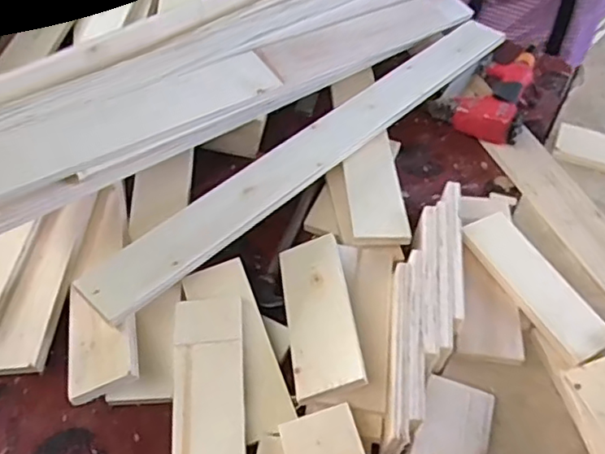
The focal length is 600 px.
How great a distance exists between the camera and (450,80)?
36.45 inches

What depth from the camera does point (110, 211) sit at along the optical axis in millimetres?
722

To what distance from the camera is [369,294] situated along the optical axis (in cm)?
67.1

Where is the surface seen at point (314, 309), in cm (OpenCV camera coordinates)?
(1.3, 8.8, 63.8)

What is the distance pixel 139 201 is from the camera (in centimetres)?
73.7

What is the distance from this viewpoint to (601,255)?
0.75 metres

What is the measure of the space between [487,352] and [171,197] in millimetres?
411

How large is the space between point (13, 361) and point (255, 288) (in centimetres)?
26.6

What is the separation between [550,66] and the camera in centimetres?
104.7

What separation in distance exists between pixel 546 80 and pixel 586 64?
0.09 metres

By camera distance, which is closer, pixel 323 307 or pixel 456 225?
pixel 323 307

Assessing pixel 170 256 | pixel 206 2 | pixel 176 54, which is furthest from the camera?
pixel 206 2

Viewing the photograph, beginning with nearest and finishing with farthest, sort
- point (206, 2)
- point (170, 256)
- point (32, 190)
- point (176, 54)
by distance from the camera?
point (32, 190), point (170, 256), point (176, 54), point (206, 2)

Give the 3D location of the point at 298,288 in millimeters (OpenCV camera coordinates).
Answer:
(-5, 69, 671)

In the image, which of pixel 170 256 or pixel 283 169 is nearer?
pixel 170 256

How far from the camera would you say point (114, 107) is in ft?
2.08

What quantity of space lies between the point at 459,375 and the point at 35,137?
0.50 metres

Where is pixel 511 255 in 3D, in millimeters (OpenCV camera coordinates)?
(247, 34, 702)

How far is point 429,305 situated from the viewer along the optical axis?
0.64 meters

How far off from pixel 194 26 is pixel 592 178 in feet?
1.95

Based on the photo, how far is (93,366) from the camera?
23.24 inches

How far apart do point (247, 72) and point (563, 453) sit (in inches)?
22.01

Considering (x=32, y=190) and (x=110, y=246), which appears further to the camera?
(x=110, y=246)
